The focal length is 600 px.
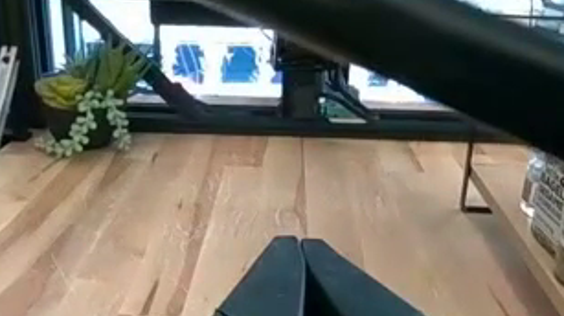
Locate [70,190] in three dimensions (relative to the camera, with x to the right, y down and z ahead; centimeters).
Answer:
(-21.2, 3.2, 58.0)

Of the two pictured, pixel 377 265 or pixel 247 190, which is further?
pixel 247 190

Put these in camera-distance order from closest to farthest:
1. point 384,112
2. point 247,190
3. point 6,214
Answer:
point 6,214, point 247,190, point 384,112

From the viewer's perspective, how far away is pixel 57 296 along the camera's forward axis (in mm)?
411

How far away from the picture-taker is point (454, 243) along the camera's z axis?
503 millimetres

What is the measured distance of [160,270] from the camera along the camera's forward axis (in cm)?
44.7

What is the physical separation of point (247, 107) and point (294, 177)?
18.3 cm

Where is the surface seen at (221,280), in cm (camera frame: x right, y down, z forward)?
(-4.6, 9.1, 43.9)

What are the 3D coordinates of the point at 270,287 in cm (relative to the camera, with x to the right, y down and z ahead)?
(-0.2, 1.8, 8.2)

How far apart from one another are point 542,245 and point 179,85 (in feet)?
1.563

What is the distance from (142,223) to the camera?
0.518 m

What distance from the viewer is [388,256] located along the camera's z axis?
1.575ft

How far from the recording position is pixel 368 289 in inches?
3.25

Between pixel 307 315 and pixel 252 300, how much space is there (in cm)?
1.1

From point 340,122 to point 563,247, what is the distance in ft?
1.345

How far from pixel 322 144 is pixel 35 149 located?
34.2 centimetres

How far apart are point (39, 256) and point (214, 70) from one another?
0.431 meters

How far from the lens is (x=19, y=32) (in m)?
0.710

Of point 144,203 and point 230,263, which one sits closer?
point 230,263

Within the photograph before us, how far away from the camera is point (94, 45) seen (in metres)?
0.730

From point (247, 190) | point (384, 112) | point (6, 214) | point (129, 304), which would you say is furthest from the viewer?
point (384, 112)

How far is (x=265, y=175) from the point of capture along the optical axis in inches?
24.81

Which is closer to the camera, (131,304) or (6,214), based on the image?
(131,304)
